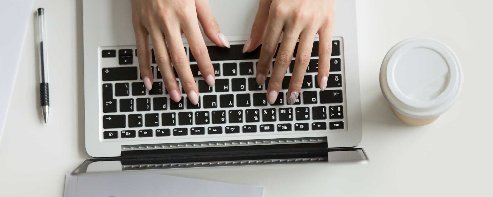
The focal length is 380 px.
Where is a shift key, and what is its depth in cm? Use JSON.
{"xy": [119, 73], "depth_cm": 43.3}
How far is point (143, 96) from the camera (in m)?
0.43
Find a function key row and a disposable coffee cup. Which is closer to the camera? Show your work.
Function key row: at (226, 129), depth ≈ 42.4 cm
Disposable coffee cup: at (420, 80), depth ≈ 37.4 cm
Compare the depths: 37.4 < 42.4
Closer to the camera: disposable coffee cup
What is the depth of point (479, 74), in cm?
44.8
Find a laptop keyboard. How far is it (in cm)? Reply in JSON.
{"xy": [217, 101], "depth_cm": 42.7}
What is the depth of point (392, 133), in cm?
44.4
